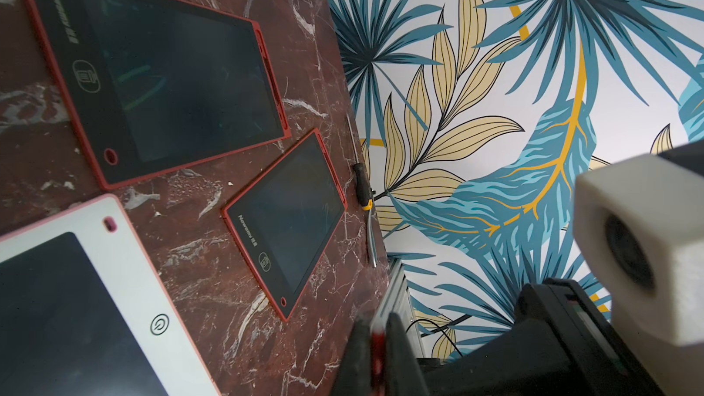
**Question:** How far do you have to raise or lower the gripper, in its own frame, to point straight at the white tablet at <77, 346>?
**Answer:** Down by 7.9 cm.

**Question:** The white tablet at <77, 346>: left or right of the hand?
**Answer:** Left.

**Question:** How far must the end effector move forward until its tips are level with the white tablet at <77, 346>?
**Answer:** 4.3 cm.

